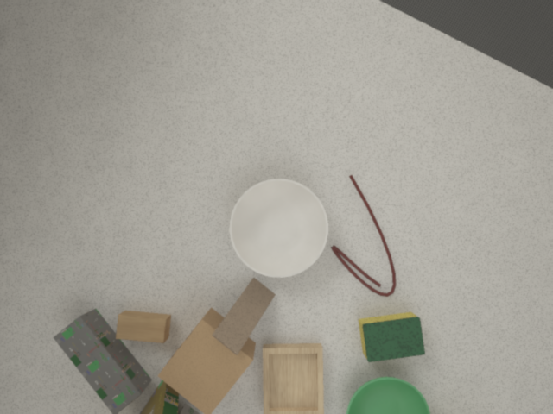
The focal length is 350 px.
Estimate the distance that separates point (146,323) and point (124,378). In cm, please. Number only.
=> 8
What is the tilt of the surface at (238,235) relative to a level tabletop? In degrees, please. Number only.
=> 59
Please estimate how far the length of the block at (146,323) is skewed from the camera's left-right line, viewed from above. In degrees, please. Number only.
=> 5
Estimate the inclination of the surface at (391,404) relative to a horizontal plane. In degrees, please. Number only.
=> 0
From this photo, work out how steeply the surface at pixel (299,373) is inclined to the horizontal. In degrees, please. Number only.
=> 0
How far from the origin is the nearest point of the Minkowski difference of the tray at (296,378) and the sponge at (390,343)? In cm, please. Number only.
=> 6
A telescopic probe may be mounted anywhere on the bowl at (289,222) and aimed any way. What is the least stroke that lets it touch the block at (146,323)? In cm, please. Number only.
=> 15
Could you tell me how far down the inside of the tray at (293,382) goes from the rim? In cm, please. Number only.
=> 1
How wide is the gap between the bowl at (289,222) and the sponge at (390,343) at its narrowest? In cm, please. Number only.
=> 12
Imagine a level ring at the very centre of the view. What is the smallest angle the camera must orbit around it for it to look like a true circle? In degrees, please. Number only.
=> 2
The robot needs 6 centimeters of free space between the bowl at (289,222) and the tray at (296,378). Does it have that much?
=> yep
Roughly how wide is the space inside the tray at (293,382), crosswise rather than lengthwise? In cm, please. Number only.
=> 7
